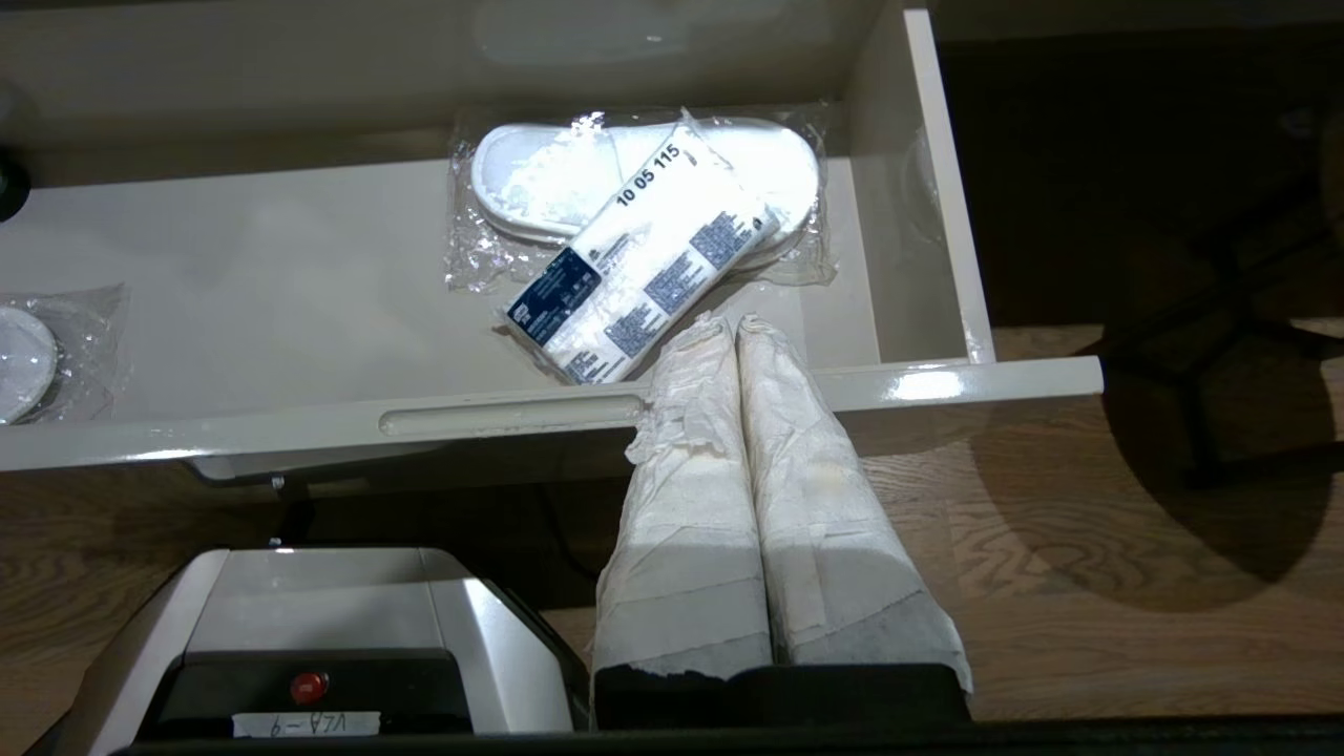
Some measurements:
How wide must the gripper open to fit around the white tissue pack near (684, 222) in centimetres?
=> 9.5 cm
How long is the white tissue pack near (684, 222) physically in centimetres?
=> 19.6 cm
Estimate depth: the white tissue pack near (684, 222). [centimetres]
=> 48.4 cm
